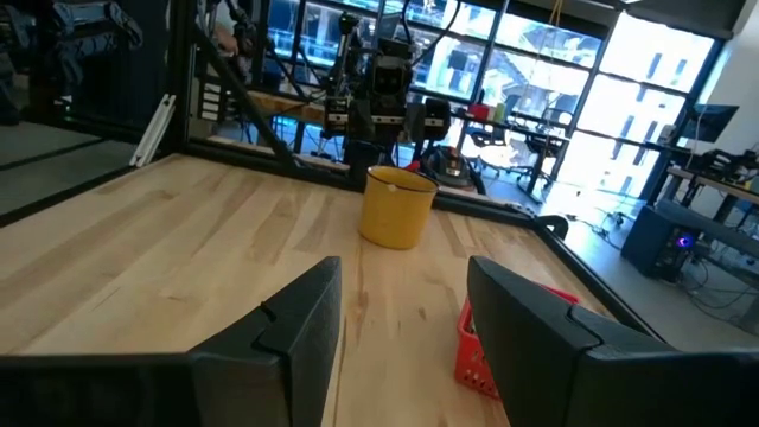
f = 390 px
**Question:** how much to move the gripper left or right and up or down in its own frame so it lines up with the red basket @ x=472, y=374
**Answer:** Move 7.0 cm right and 18.5 cm down.

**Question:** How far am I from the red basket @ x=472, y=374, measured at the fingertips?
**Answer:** 25.4 cm, roughly.

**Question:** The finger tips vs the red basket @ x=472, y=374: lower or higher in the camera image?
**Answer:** In the camera image, the finger tips appear higher than the red basket @ x=472, y=374.

